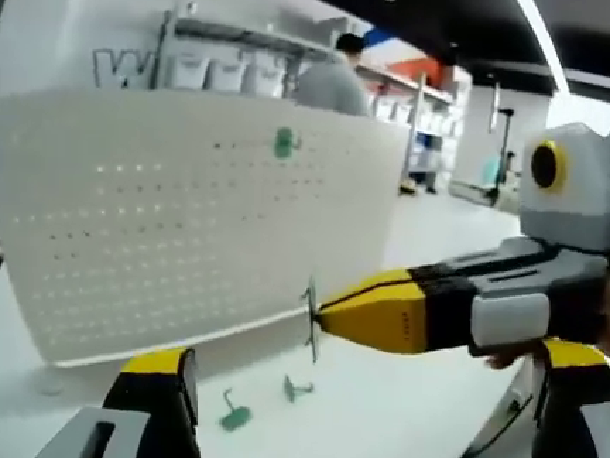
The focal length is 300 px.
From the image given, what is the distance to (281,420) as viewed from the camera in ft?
1.091

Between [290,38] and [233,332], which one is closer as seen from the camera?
[233,332]

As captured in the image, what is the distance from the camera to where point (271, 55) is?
105.20 inches

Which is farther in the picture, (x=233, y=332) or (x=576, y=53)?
(x=576, y=53)

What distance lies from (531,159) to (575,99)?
232.35 inches

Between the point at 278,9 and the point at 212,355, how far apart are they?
320.3 cm

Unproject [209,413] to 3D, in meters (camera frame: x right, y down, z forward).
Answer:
(-0.134, 0.238, 0.325)

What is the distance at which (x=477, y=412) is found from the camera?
12.92 inches

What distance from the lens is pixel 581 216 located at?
0.299 feet

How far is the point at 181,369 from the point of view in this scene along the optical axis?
8.9cm

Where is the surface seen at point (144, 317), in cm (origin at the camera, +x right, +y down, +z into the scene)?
(-23.9, 12.9, 38.3)

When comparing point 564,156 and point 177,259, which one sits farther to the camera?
point 177,259

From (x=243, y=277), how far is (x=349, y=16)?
3682 millimetres

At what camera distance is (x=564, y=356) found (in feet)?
0.217

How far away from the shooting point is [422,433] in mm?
309

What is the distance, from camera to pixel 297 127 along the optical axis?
0.426 meters

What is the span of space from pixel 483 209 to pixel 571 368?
1.873 meters

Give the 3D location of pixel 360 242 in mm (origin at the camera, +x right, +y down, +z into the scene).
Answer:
(113, 28, 606)

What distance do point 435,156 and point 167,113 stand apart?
12.814 ft

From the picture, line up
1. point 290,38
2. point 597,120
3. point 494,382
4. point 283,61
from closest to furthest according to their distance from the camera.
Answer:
point 494,382 → point 290,38 → point 283,61 → point 597,120

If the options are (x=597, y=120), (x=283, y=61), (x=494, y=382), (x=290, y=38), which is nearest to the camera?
(x=494, y=382)

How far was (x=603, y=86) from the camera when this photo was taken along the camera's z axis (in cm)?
264.3

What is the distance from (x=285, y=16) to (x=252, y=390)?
3.275 m
